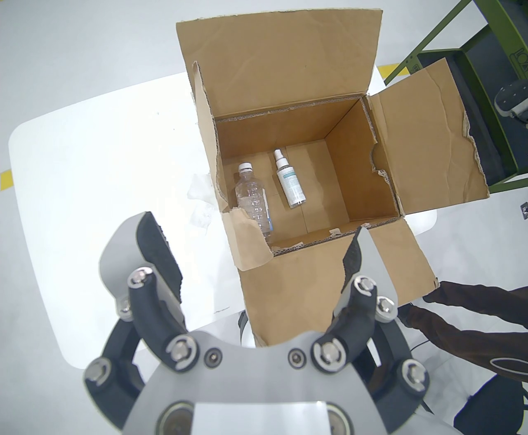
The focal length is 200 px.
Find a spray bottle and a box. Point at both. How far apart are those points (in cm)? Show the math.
Spray bottle: at (288, 181), depth ≈ 44.4 cm
Box: at (354, 157), depth ≈ 40.8 cm
Difference across the image ≈ 14.1 cm
Depth difference = 44.4 − 40.8 = 3.6 cm
Total distance = √(difference across the image² + depth difference²) = √(14.1² + 3.6²) = 14.6 cm
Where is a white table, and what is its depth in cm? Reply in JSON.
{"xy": [103, 164], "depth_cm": 43.3}
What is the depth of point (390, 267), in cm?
29.7
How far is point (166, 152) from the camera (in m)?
0.454
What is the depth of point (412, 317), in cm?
104.4
